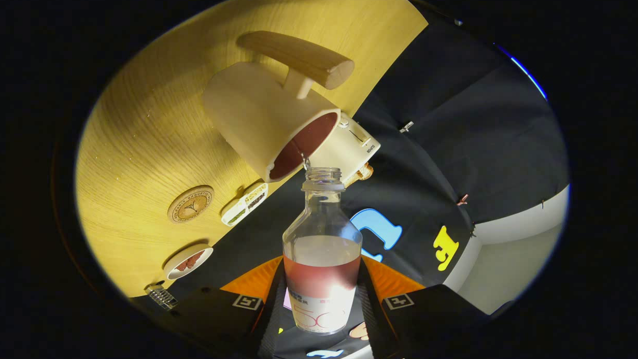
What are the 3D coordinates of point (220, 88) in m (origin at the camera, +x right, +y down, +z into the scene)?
(-0.077, -0.081, 0.097)

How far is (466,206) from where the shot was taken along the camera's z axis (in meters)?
0.994

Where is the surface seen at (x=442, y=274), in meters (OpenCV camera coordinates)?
(0.902, 0.789, 0.795)

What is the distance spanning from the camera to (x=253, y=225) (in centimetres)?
63.8

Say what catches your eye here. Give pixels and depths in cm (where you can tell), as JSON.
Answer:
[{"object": "clear bottle", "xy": [322, 252]}, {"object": "wooden handle", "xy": [300, 57]}, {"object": "small white dish", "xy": [188, 262]}, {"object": "cream cup", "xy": [269, 122], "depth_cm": 9.2}, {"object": "round wooden coaster", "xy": [190, 203], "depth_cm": 16.9}, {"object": "white divided tray", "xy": [244, 203], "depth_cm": 29.9}]

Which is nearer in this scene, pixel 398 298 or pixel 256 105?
pixel 398 298

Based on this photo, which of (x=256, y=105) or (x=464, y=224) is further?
(x=464, y=224)

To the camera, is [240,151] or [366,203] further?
[366,203]

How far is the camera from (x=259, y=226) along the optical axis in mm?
644

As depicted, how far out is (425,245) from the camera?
830 mm

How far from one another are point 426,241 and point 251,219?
1.007m

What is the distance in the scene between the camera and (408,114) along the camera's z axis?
0.884m

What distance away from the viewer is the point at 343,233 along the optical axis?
105 millimetres

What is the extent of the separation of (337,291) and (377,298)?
1.38 inches

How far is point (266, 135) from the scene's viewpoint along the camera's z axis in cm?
9.2

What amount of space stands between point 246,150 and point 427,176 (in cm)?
121.5

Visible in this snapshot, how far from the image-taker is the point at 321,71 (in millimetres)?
67

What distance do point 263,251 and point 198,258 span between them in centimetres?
33.1
